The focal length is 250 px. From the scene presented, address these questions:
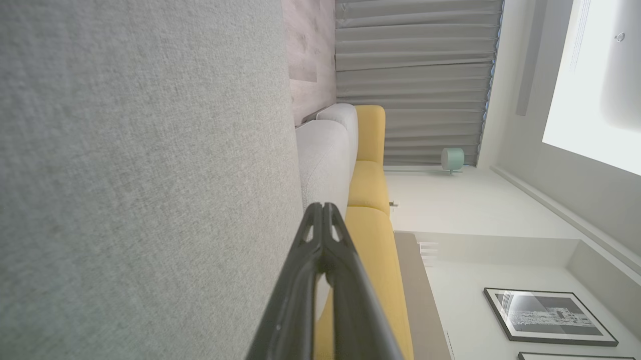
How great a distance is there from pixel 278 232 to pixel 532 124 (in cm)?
356.9

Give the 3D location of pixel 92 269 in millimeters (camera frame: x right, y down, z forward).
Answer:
(-93, 33, 97)

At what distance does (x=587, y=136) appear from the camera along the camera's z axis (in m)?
2.020

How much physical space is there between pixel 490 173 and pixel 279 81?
3810 mm

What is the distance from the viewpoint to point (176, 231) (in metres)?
0.138

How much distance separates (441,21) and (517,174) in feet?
6.914

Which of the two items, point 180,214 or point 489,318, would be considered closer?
point 180,214

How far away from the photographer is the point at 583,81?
204.9 centimetres

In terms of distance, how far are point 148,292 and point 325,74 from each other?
2798 millimetres

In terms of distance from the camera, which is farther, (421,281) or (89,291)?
(421,281)

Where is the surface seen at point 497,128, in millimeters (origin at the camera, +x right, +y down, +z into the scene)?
(2387, -841, 3241)

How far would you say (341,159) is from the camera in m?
1.145

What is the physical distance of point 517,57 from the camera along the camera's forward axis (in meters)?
2.886

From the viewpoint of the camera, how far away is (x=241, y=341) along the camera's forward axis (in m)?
0.207

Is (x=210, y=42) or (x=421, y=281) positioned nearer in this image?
(x=210, y=42)

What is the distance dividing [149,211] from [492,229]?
2.412m

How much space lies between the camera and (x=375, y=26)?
3.096 m

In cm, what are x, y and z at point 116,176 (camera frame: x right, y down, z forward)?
(-8.9, -0.6, 10.5)

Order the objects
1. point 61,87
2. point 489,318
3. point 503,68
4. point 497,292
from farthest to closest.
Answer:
1. point 503,68
2. point 497,292
3. point 489,318
4. point 61,87

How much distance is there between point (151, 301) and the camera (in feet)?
0.405

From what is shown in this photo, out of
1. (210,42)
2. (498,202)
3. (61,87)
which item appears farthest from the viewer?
(498,202)

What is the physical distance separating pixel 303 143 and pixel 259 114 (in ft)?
2.257

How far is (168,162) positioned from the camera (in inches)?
5.15
